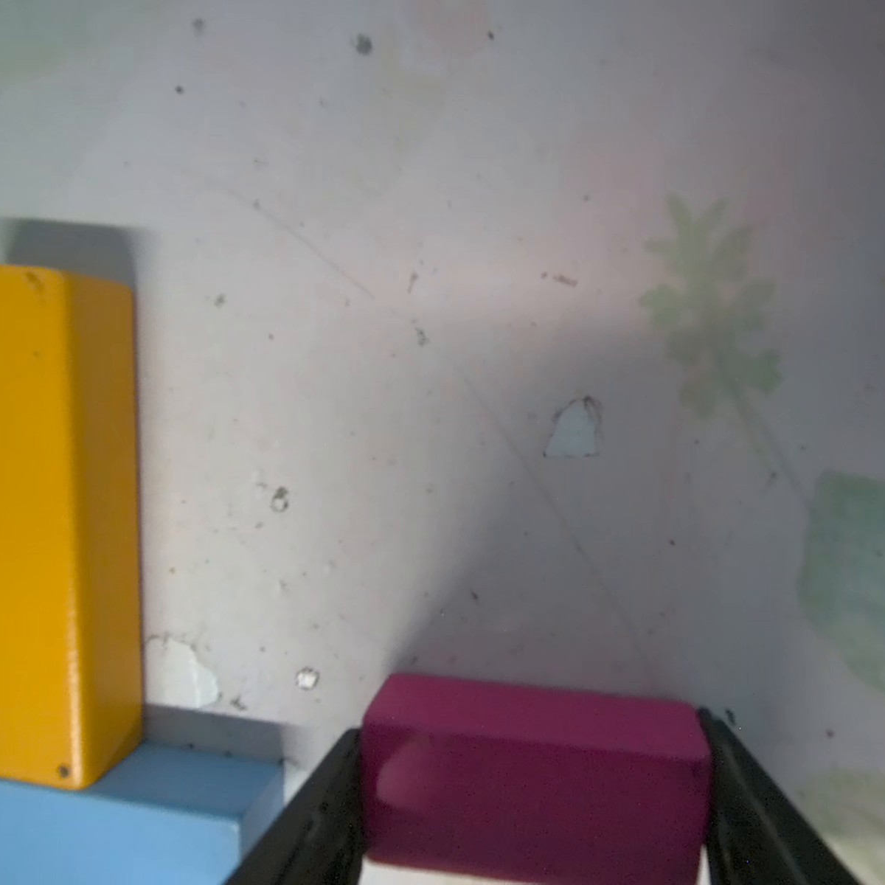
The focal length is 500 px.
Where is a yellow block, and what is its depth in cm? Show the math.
Pixel: (21, 333)
Edge pixels: (21, 267), (38, 782)
Size in pixels = sqrt((38 - 21)**2 + (782 - 267)**2) = 515 px
Actual size ~ 8.9 cm
Depth = focal length * actual size / size in pixels = 500 * 8.9 / 515 = 8.6 cm
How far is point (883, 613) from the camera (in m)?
0.09
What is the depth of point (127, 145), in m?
0.09
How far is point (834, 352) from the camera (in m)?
0.09
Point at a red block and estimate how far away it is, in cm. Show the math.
Pixel: (523, 785)
Edge pixels: (362, 767), (708, 803)
Size in pixels = sqrt((708 - 362)**2 + (803 - 767)**2) = 348 px
Actual size ~ 5.8 cm
Depth = focal length * actual size / size in pixels = 500 * 5.8 / 348 = 8.3 cm
